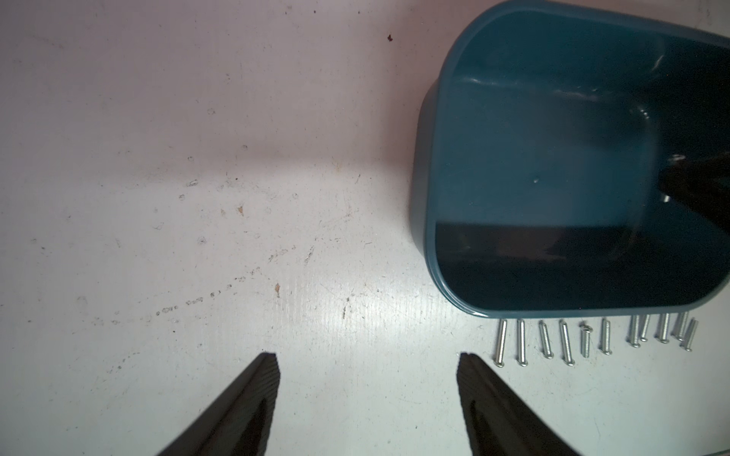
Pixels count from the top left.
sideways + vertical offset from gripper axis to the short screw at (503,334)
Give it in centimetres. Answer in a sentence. To center the short screw at (503,334) on the tool axis, the gripper moves 12.9 centimeters right and 10.6 centimeters down.
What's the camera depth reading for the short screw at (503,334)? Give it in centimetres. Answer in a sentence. In camera coordinates, the short screw at (503,334) has a depth of 23.8 centimeters.
